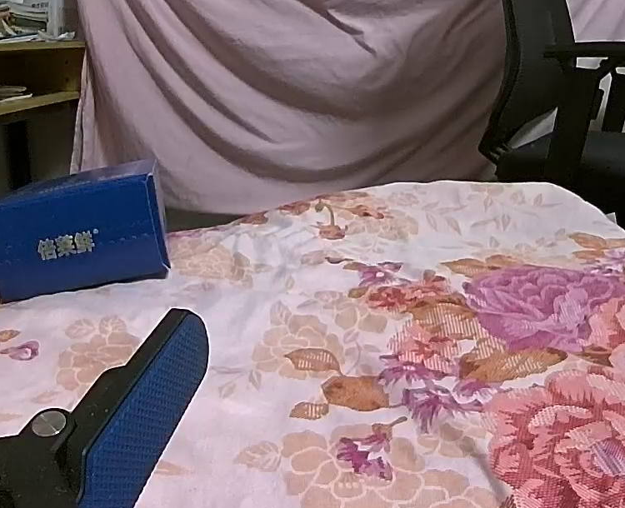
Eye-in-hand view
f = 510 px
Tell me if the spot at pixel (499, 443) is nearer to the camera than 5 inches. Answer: no
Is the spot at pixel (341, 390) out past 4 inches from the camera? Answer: yes
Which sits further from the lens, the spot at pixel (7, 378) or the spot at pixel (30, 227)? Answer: spot at pixel (30, 227)
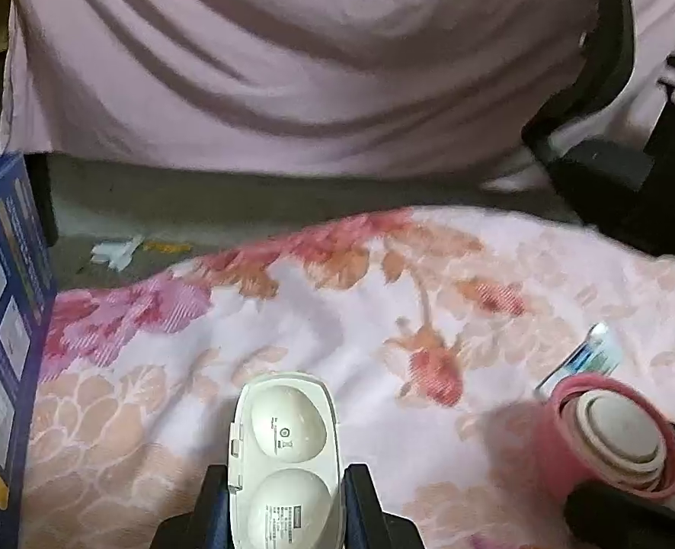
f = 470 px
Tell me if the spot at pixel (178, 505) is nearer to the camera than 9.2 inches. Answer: yes
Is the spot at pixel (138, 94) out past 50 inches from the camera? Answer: no
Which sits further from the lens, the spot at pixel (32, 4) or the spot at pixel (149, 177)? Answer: spot at pixel (149, 177)
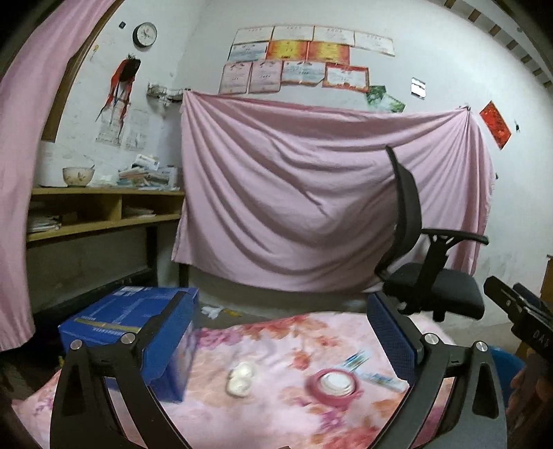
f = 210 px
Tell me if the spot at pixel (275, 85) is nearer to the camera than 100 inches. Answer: yes
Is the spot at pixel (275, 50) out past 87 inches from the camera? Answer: no
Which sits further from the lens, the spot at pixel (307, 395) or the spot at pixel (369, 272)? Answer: spot at pixel (369, 272)
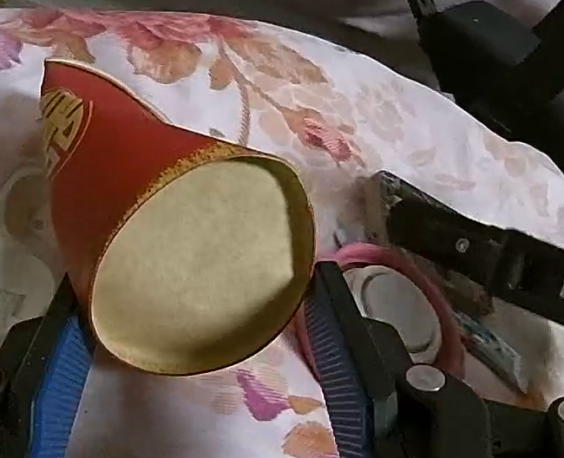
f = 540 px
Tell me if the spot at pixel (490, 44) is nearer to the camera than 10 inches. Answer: no
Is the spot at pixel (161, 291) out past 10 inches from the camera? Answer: no
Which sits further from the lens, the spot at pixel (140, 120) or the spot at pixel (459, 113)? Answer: spot at pixel (459, 113)
